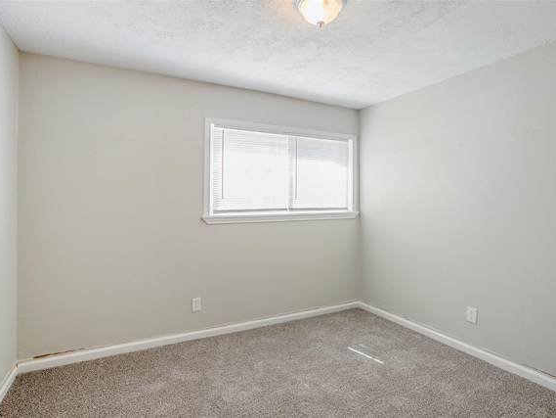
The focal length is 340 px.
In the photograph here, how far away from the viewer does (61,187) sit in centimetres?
247

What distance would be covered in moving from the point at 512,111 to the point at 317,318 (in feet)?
8.13

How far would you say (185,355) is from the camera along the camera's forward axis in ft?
8.68

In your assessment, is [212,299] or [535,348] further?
[212,299]

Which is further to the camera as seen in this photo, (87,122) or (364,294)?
(364,294)

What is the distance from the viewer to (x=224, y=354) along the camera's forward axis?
2.68m

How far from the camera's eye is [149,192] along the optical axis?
276 cm

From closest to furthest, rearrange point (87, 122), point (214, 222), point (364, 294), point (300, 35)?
point (300, 35) < point (87, 122) < point (214, 222) < point (364, 294)

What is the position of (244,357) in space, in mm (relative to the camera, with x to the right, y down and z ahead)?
(-259, 1155, 2631)

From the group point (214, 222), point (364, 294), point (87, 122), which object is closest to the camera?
point (87, 122)

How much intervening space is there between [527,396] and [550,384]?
0.78ft

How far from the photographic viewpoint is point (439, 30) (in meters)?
2.06

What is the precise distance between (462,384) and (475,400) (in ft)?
0.61

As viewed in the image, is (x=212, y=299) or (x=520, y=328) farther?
(x=212, y=299)

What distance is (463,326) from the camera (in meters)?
2.81

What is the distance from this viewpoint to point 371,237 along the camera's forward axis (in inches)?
147

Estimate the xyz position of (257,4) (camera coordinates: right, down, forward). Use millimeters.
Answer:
(-110, -1086, 1800)

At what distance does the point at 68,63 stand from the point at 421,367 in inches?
135

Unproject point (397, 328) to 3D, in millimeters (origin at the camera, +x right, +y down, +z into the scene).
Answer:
(1141, 1142, 3247)

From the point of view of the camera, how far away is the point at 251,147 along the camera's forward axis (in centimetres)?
325

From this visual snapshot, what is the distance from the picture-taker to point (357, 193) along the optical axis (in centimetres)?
388

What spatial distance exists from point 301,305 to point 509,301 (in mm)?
1815

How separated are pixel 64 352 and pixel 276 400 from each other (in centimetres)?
163
